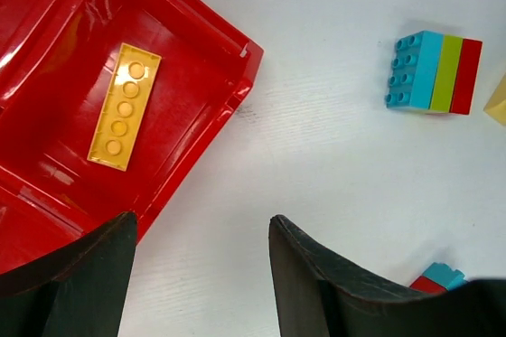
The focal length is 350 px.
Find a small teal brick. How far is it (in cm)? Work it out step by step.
Location: (418, 51)
Edge pixels: (405, 108), (421, 31)
Span in pixels = √((421 - 405)² + (108 - 31)²) = 79 px
Real span ≈ 6.4 cm
Depth = focal length × real span / span in pixels = 350 × 6.4 / 79 = 28.4 cm
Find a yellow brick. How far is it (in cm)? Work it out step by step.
Location: (137, 64)
Edge pixels: (106, 164), (142, 49)
Span in pixels = √((142 - 106)² + (164 - 49)²) = 121 px
Real span ≈ 9.4 cm
Depth = focal length × real span / span in pixels = 350 × 9.4 / 121 = 27.2 cm
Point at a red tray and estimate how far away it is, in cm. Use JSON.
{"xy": [14, 186], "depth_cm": 21.1}
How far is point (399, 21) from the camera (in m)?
0.316
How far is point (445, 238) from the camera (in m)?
0.356
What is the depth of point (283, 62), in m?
0.306
